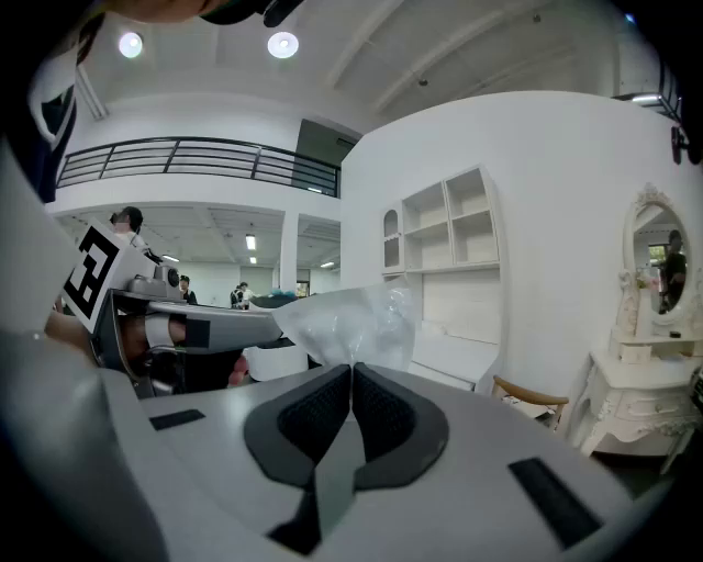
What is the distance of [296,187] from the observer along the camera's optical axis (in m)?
2.561

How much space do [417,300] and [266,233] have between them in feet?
12.614

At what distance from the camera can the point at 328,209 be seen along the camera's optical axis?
9.112 feet

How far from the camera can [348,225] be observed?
2593 millimetres

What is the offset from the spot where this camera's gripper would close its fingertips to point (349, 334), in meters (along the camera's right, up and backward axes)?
(0.006, 0.016, -0.006)

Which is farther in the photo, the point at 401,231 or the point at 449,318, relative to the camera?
the point at 401,231

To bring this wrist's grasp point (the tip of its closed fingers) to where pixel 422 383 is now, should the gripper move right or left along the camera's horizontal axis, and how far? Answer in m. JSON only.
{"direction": "right", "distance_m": 0.044}

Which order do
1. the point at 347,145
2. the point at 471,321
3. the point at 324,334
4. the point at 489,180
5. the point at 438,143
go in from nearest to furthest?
the point at 324,334 → the point at 489,180 → the point at 471,321 → the point at 438,143 → the point at 347,145

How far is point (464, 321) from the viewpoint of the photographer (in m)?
1.054

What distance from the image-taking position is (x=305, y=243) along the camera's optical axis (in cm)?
426.3

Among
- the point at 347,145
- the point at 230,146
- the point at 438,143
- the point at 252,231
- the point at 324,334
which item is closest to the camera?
the point at 324,334

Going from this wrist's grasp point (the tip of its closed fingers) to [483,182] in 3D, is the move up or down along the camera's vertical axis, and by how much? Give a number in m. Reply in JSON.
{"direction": "up", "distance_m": 0.649}

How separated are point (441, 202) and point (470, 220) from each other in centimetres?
42.7

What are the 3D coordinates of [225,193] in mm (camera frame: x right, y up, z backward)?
(-1879, 1325, -1960)

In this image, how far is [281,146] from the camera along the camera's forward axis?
2620mm

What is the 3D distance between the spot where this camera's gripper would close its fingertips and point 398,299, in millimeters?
61

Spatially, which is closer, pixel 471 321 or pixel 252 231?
pixel 471 321

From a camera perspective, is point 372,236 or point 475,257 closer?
point 475,257

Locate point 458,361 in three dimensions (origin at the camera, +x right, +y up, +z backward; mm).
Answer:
(538, -400, -699)

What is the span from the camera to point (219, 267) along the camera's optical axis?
500.8 centimetres

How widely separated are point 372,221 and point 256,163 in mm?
2346

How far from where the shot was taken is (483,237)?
95.6 centimetres

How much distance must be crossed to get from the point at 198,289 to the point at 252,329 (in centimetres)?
691.8

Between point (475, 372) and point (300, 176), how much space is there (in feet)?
11.668

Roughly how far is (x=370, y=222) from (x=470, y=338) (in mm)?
1733

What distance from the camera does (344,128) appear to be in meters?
3.115

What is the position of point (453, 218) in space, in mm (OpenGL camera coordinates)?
(668, 414, -949)
